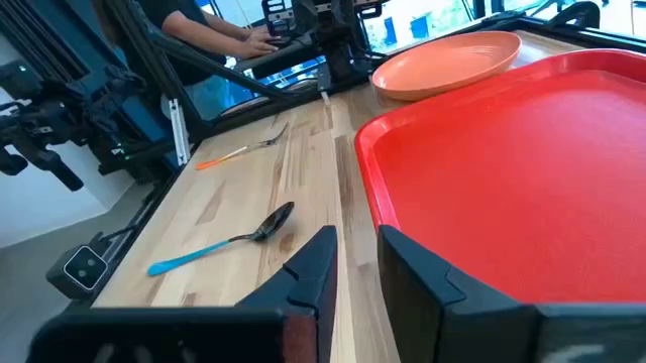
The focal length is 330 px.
What's the 3D distance the surface at x=571, y=283 to the surface at x=548, y=298 (millimeters)? -> 20 millimetres
How far does the surface at x=527, y=74 lie from the point of view of this shot (millimeters)? -> 462 millimetres
Which one is less deep in the scene, the surface at x=179, y=301 or the surface at x=548, y=298? -> the surface at x=548, y=298
I want to know how far the surface at x=264, y=113 is from the camera. I need it in millimeters. -> 754 millimetres
Tell me how far it is between the surface at x=116, y=182 and the surface at x=179, y=301. I need it in millimeters. -> 3102 millimetres
dist the surface at x=70, y=265 to the surface at x=264, y=113 (millimeters)? -> 479 millimetres
What's the additional depth of the surface at x=70, y=265 compared with the surface at x=571, y=283 (millimeters)? -> 160 millimetres
Please tell me the depth of the surface at x=116, y=182 as seen from the camera. I need it in millimeters. -> 2907 millimetres
